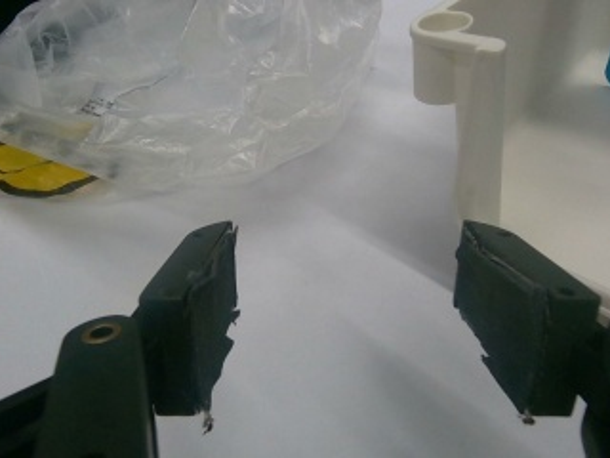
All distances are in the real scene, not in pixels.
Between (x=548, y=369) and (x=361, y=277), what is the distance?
105 mm

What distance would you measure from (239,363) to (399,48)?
0.255 m

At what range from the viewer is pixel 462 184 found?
13.8 cm

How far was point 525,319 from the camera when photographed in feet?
0.237

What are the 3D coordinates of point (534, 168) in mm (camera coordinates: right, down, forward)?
(108, -28, 192)

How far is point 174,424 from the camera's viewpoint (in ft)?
0.477

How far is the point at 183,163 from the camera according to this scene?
0.750 ft

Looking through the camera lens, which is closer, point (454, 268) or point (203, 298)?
point (203, 298)

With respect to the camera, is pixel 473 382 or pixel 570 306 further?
pixel 473 382

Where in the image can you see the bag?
(164, 77)

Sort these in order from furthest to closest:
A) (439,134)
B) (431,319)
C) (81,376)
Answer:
1. (439,134)
2. (431,319)
3. (81,376)

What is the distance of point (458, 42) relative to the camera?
117mm

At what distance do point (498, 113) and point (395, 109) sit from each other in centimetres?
13.7

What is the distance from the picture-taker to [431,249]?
6.92 inches

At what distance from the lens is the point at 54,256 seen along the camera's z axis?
21.9 centimetres

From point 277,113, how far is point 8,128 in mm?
161

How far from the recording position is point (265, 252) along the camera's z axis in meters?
0.192

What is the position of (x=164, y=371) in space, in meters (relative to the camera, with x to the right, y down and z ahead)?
(-0.024, 0.025, 0.072)
